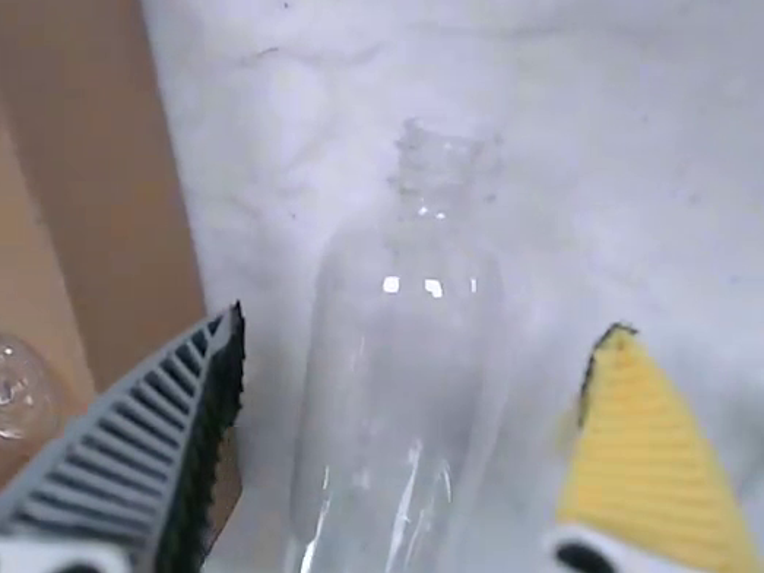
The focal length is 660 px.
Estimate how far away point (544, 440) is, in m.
0.157
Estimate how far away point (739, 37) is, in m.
0.118
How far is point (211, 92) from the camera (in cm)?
15.5
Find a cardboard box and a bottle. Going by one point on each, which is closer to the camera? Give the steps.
Cardboard box: pixel (8, 198), depth ≈ 18.7 cm
Bottle: pixel (396, 431), depth ≈ 16.7 cm
Compare the depths: 16.7 < 18.7
Closer to the camera: bottle
